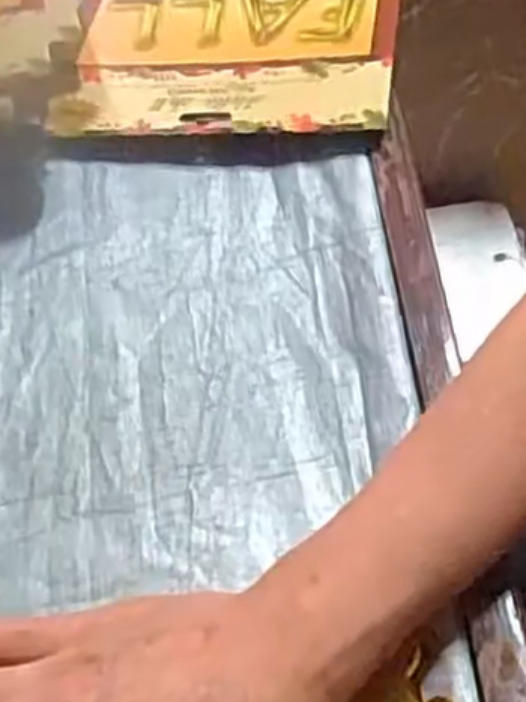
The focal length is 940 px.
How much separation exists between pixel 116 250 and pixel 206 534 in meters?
0.159

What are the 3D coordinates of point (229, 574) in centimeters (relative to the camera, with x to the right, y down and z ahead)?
(-1.3, 8.7, 37.8)

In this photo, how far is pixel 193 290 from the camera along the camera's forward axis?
1.494ft

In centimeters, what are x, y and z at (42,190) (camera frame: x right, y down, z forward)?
(-11.5, -8.5, 49.8)

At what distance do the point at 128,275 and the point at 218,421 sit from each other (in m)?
0.095

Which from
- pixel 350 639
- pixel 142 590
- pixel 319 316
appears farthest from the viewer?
pixel 319 316

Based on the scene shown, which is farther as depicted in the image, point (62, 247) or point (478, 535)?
point (62, 247)

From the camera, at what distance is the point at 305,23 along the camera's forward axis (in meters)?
0.517

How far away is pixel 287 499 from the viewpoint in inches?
15.40

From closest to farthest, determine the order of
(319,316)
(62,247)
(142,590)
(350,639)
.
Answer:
(350,639) < (142,590) < (319,316) < (62,247)

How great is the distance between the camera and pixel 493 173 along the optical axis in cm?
116.9

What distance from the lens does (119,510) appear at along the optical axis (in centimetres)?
40.0

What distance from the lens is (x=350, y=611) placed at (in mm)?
308

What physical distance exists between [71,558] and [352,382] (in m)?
0.136

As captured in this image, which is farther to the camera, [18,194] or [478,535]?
[18,194]

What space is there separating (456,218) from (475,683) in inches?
36.12

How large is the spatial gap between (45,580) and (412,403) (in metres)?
0.164

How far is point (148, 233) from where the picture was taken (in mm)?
477

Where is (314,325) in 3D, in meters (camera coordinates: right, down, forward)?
(0.024, -0.012, 0.432)

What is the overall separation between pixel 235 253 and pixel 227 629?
0.651 ft

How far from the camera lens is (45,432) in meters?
0.424

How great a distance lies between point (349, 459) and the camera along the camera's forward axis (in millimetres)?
396

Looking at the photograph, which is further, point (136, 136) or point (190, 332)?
point (136, 136)
